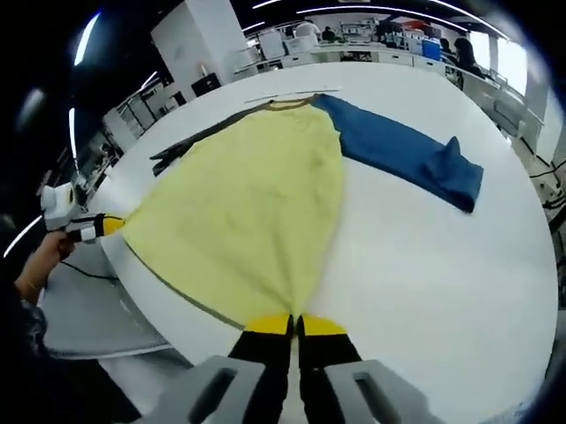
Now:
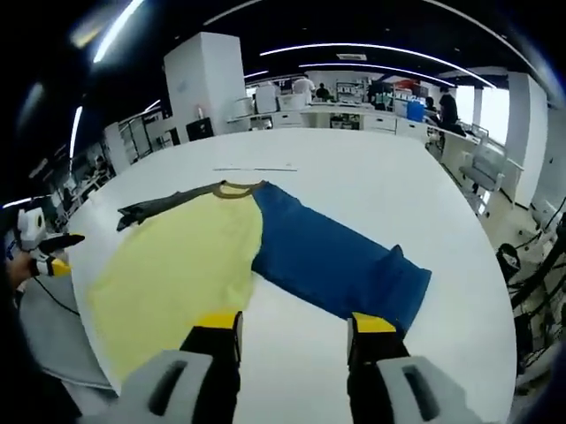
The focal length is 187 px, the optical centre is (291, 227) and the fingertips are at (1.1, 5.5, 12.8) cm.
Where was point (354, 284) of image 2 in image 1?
[428, 166]
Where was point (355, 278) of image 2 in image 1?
[428, 162]
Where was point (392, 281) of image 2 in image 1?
[453, 169]
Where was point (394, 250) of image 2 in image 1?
[451, 142]
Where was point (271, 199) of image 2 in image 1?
[332, 105]
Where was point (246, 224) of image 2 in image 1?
[315, 123]
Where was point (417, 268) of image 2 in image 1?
[471, 164]
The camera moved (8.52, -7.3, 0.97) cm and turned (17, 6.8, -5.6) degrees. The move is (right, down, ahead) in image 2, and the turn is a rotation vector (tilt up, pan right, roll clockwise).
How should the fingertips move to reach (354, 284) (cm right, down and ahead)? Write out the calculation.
In image 1: (428, 166)
Lens distortion: too large to triangulate
Depth ≈ 19.8 cm
Right of the camera ≈ 7.2 cm
Down from the camera ≈ 6.5 cm
Offset = (right, down, depth) - fingertips = (7.2, 6.5, 19.8) - (1.1, 5.5, 12.8) = (6.1, 1.0, 7.0) cm
Between the fingers? no
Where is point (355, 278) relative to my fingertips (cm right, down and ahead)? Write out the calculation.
In image 1: (428, 162)
Lens distortion: too large to triangulate
Depth ≈ 20.4 cm
Right of the camera ≈ 7.5 cm
Down from the camera ≈ 6.0 cm
Offset = (right, down, depth) - fingertips = (7.5, 6.0, 20.4) - (1.1, 5.5, 12.8) = (6.4, 0.5, 7.6) cm
Between the fingers? no
